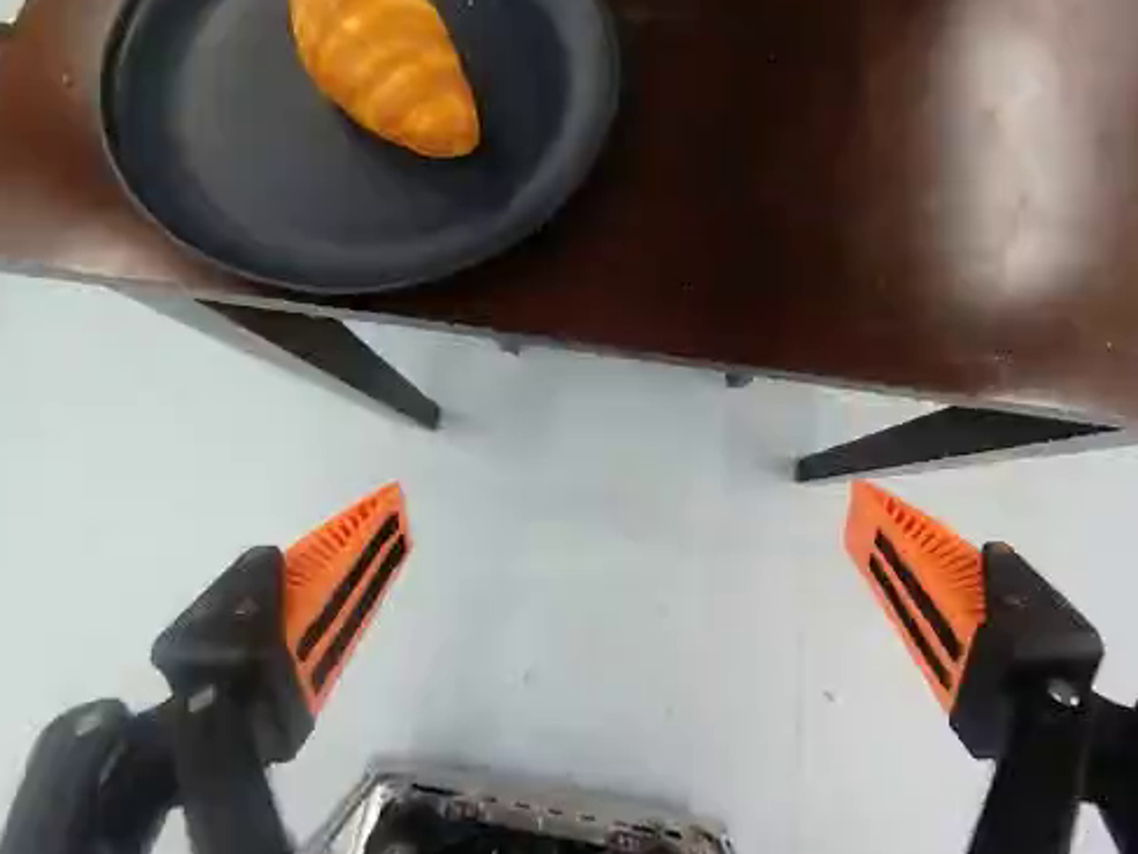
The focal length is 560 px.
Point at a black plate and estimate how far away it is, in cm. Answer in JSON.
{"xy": [234, 155], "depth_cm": 26.7}
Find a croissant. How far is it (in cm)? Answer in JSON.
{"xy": [374, 40], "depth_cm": 24.4}
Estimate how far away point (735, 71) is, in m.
0.312
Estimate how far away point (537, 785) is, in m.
0.810
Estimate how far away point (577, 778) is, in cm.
81.7
